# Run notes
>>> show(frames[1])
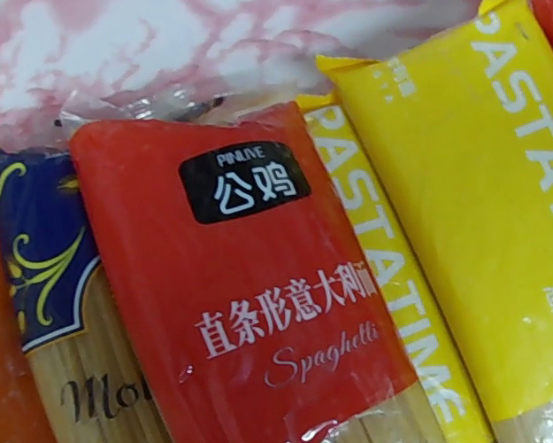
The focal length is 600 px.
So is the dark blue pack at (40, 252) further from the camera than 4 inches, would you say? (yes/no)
Yes
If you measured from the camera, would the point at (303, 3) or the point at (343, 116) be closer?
The point at (343, 116)
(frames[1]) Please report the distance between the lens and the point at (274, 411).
About 6.0 inches
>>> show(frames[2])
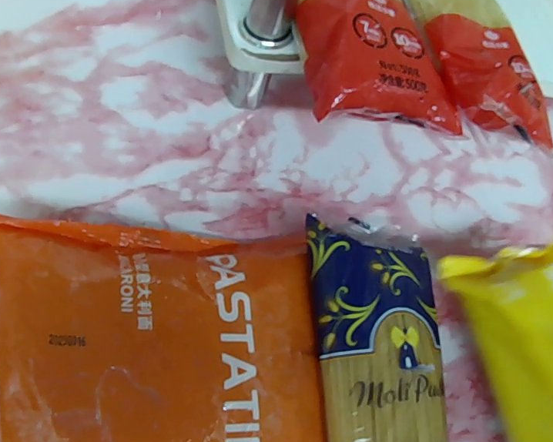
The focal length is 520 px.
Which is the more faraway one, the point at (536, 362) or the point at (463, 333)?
The point at (463, 333)
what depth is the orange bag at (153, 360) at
About 8.1 inches
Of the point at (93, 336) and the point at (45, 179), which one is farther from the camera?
The point at (45, 179)
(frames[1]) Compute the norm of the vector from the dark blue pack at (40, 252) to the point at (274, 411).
About 3.3 inches
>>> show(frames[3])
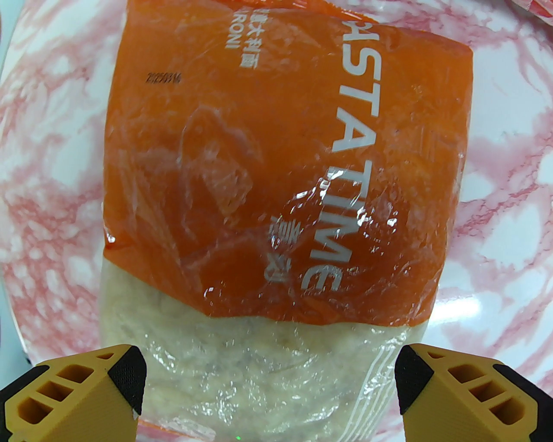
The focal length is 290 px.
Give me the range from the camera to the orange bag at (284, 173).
About 3.8 inches
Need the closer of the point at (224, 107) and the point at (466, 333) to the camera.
The point at (224, 107)
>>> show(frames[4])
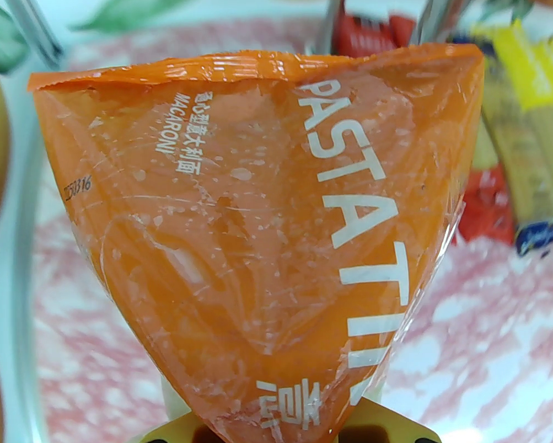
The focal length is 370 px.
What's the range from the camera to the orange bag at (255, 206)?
About 3.2 inches
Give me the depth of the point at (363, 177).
About 3.1 inches
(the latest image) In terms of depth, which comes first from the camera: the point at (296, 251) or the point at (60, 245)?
The point at (296, 251)
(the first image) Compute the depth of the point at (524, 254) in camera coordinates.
About 7.7 inches
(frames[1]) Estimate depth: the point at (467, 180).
About 8.0 inches
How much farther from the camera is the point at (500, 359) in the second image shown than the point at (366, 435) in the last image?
8.0 inches
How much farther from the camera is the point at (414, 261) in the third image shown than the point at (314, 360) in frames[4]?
2.0 inches
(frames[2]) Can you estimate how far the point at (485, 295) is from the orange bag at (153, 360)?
About 7.4 inches
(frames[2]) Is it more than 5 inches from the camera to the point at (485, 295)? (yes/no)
Yes
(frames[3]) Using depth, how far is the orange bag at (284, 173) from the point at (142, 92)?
About 2.6 inches
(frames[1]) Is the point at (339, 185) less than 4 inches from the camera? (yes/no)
No
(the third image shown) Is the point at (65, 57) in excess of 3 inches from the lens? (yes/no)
Yes
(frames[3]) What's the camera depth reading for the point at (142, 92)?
About 3.9 inches
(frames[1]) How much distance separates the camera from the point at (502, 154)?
About 7.9 inches
